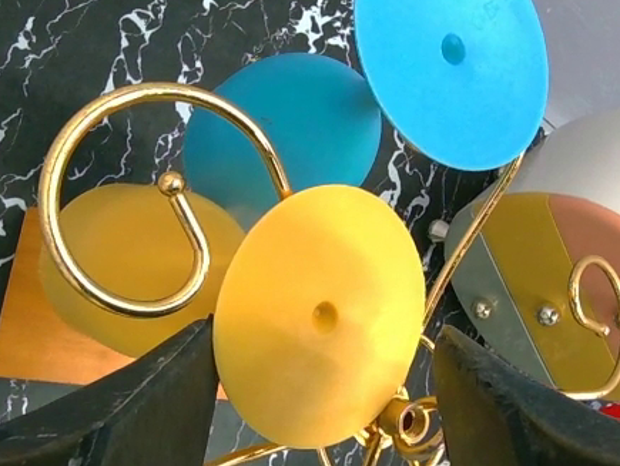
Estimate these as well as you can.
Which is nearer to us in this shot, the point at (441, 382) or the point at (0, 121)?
point at (441, 382)
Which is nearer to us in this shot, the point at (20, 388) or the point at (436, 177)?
point at (20, 388)
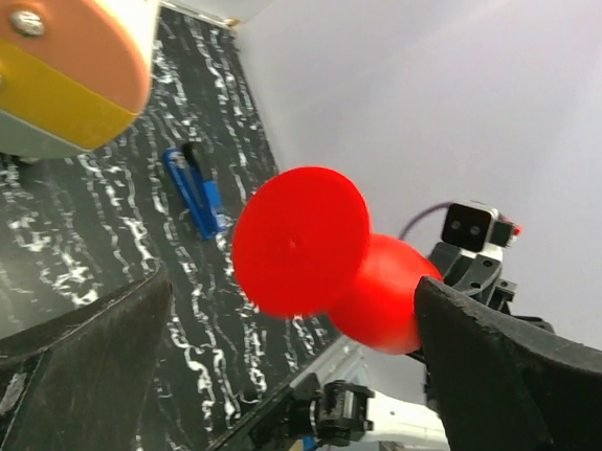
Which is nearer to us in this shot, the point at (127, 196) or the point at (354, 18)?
point at (127, 196)
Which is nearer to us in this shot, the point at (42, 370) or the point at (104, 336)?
point at (42, 370)
